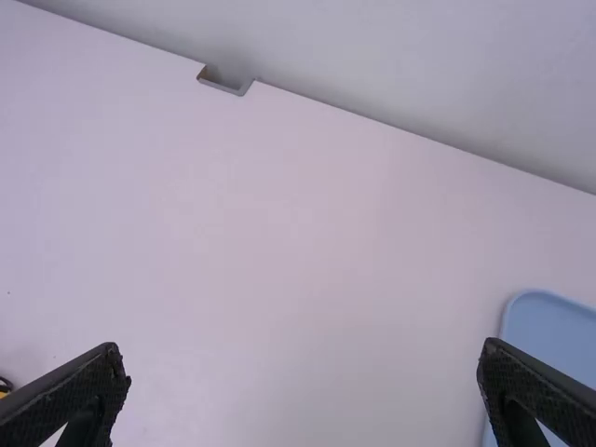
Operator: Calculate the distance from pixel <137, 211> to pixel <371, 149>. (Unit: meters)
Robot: About 0.252 meters.
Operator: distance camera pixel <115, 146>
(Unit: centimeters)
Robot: It's about 38.8 centimeters away.
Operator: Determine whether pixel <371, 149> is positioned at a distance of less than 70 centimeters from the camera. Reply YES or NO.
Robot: YES
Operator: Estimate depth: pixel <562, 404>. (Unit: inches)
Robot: The camera is 2.6 inches from pixel <562, 404>.
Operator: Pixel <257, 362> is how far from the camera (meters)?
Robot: I'd say 0.298 meters.
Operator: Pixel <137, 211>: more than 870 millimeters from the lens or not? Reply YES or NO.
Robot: NO
